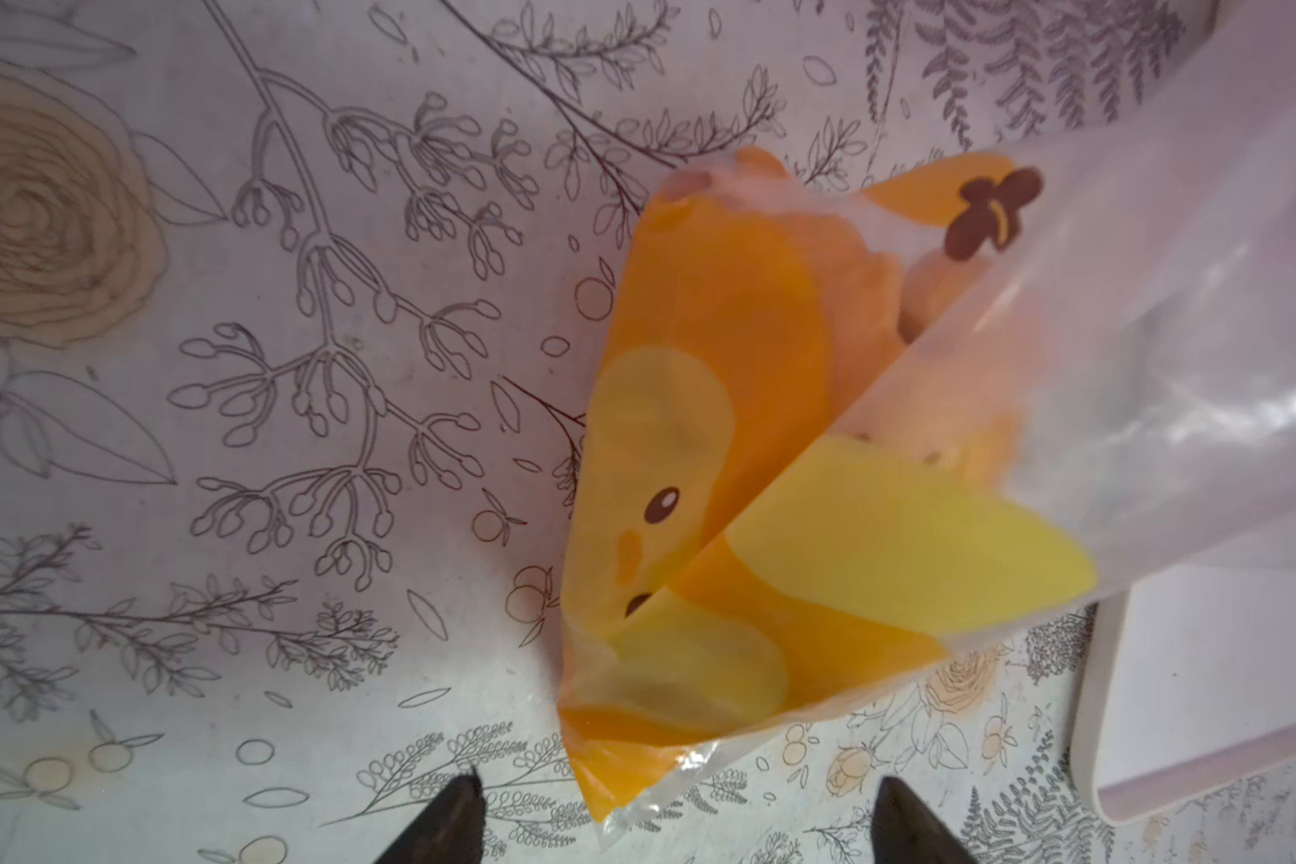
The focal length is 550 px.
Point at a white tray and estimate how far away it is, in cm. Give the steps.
Pixel: (1228, 656)
Edges: (1226, 784), (1237, 569)
Size in the image = √((1237 − 1226)² + (784 − 569)²) = 215 px
Actual size ≈ 11.1 cm
Distance = focal length × actual size / size in the image = 550 × 11.1 / 215 = 28.4 cm
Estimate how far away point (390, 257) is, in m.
0.11
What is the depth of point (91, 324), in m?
0.10
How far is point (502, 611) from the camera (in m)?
0.13
